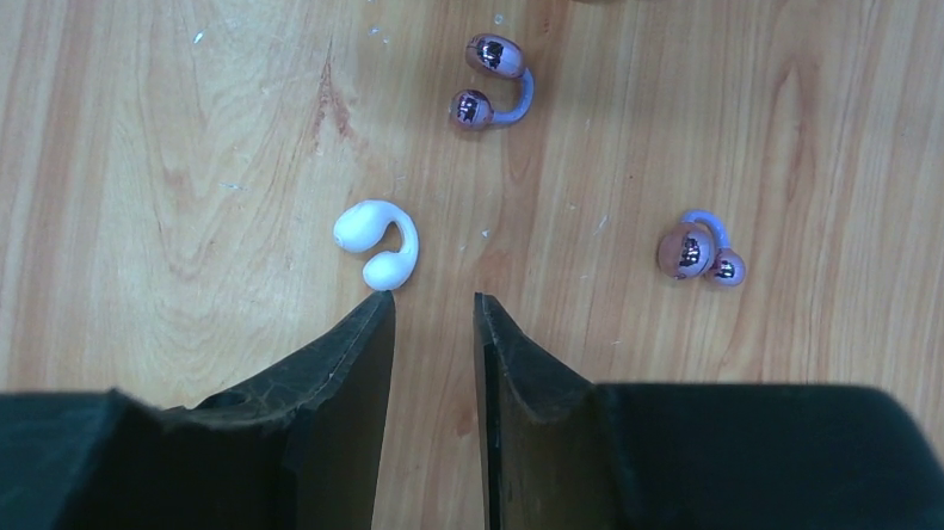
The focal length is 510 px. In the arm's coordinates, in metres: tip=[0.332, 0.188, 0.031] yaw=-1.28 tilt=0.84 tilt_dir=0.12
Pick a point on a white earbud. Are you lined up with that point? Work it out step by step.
White earbud: at (359, 229)
Going straight down, the gripper lands at: (423, 299)
Gap right in the picture ~ -0.020 m
Gap up in the picture ~ 0.024 m
Picture right, in the arm's axes = (cos(yaw), sin(yaw)) = (cos(-1.28), sin(-1.28)) = (0.287, -0.958)
Picture up, in the arm's axes = (-sin(yaw), cos(yaw)) = (0.958, 0.287)
Move = gap right * picture right + gap up * picture up = -0.020 * (0.287, -0.958) + 0.024 * (0.958, 0.287) = (0.017, 0.026) m
Goal = tip + move = (0.332, 0.188) + (0.017, 0.026) = (0.349, 0.214) m
Distance to move = sqrt(0.017**2 + 0.026**2) = 0.031 m
Lined up (within 0.02 m)? 0.031 >= 0.02, so no
